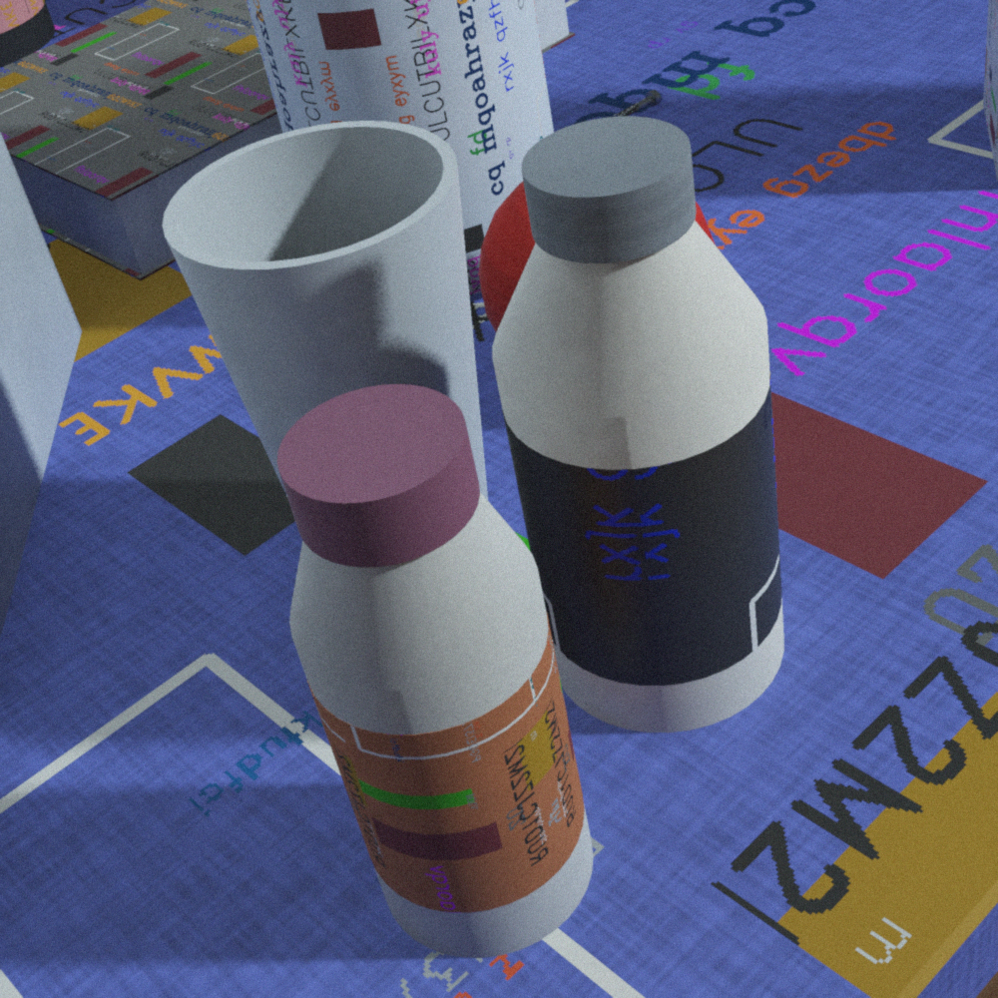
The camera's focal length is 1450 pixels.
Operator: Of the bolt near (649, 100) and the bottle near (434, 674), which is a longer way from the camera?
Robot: The bolt.
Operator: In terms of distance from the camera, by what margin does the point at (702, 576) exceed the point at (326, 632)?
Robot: Approx. 2.1 inches.
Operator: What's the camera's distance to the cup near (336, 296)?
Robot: Approx. 11.6 inches.
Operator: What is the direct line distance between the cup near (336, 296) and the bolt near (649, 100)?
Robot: Approx. 11.3 inches.
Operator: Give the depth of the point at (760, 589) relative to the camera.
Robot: Approx. 11.8 inches.
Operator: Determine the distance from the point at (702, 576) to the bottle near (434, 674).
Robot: Approx. 3.0 inches.
